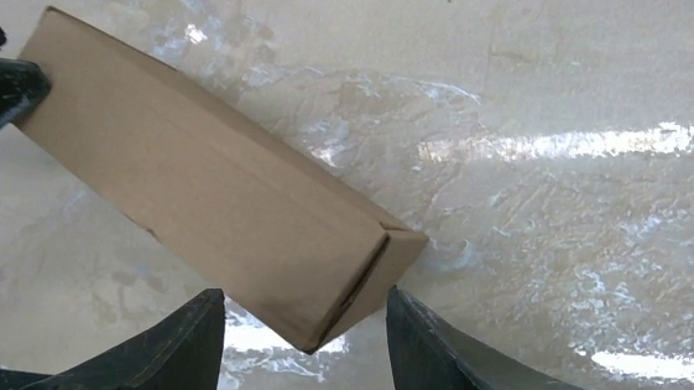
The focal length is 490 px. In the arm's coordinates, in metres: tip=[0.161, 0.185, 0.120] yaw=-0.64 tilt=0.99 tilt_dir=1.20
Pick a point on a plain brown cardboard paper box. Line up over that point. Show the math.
Plain brown cardboard paper box: pixel (304, 251)
Where the gripper would land: (317, 297)
Error right in the image: about -0.005 m
Error up in the image: about 0.015 m
Image right, in the arm's axes = (cos(yaw), sin(yaw)) = (cos(-0.64), sin(-0.64)) = (0.802, -0.597)
Image up, in the arm's axes = (-sin(yaw), cos(yaw)) = (0.597, 0.802)
Move = error right * image right + error up * image up = -0.005 * (0.802, -0.597) + 0.015 * (0.597, 0.802) = (0.005, 0.015) m
New position = tip + move = (0.161, 0.185) + (0.005, 0.015) = (0.166, 0.200) m
Length of the move = sqrt(0.005^2 + 0.015^2) = 0.016 m
Lined up before moving (within 0.02 m)? 0.016 < 0.02, so yes
